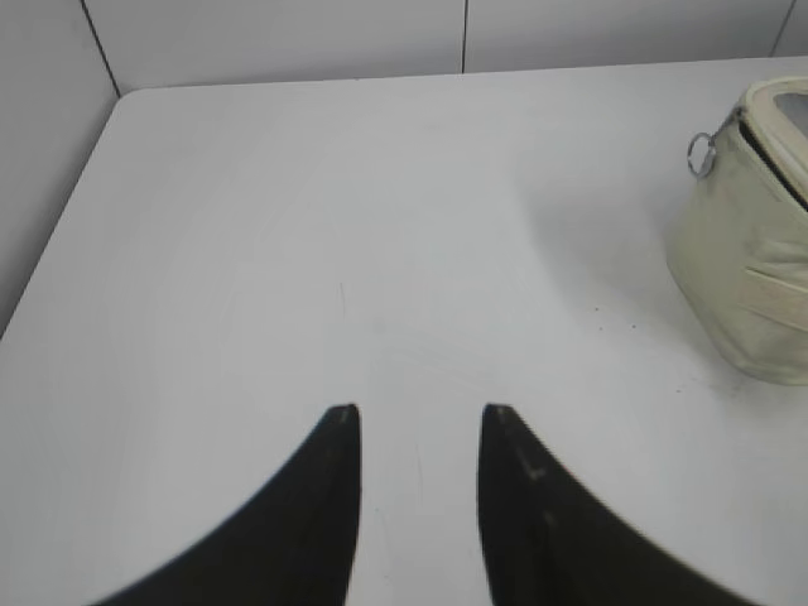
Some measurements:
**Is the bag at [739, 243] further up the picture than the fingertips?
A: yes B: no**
A

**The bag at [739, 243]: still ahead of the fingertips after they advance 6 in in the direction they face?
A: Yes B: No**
A

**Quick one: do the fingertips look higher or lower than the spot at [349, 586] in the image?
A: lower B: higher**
B

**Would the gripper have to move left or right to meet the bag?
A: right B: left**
A

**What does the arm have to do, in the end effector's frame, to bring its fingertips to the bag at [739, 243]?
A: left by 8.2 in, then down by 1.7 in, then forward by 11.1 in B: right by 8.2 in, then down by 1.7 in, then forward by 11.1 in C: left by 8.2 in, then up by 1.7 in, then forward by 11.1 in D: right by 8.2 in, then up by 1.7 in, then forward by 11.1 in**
B

